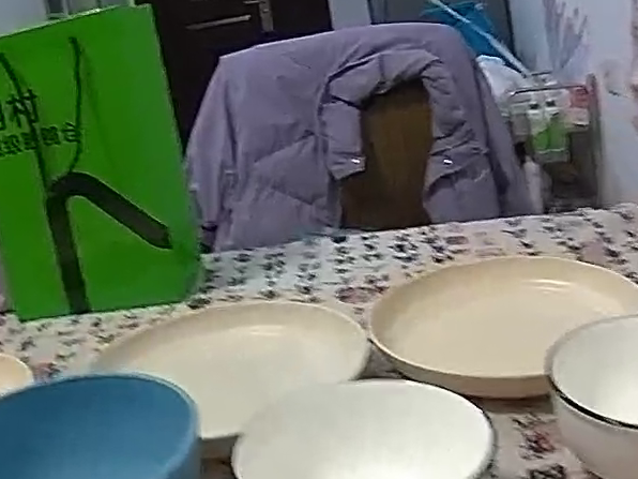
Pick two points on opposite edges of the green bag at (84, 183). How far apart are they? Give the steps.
Actual span ≈ 27.8 cm
Edge pixels: (50, 22), (112, 308)
Span in the image = √((112 - 50)² + (308 - 22)²) = 293 px
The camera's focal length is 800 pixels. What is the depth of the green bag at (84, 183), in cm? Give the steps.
Distance from the camera = focal length · actual span / span in the image = 800 · 27.8 / 293 = 75.9 cm
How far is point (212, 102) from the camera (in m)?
1.404
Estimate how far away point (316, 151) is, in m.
1.354
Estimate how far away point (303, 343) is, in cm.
59.8
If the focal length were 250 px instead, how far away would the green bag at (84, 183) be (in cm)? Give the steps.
Distance from the camera = focal length · actual span / span in the image = 250 · 27.8 / 293 = 23.7 cm
